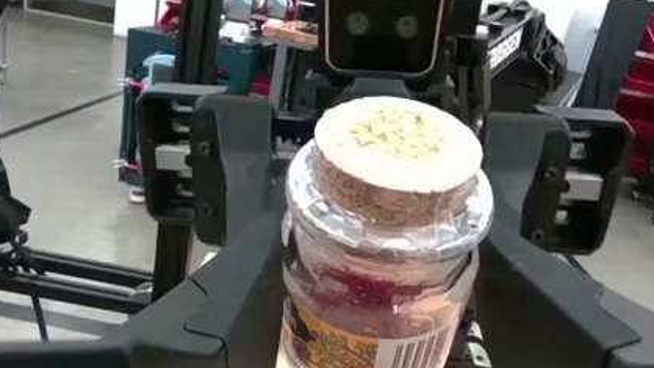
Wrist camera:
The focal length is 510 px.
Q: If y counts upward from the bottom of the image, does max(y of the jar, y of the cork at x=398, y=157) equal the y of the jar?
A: no
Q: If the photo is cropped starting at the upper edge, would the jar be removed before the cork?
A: no
